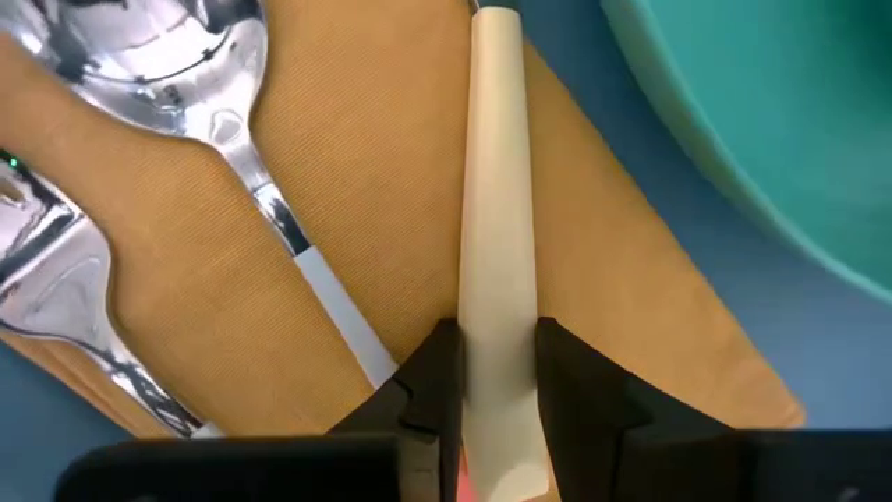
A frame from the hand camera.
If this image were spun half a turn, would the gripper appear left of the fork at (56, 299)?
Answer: Yes.
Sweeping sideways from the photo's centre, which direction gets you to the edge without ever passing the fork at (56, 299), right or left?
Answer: Right.
